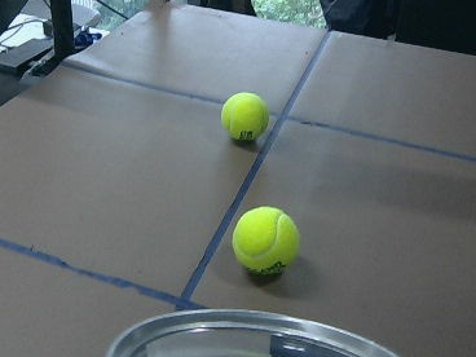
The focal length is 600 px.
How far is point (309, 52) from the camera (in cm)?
116.6
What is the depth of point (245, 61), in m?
1.105
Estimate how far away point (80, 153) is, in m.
0.812
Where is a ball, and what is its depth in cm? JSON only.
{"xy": [264, 237], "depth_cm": 60.4}
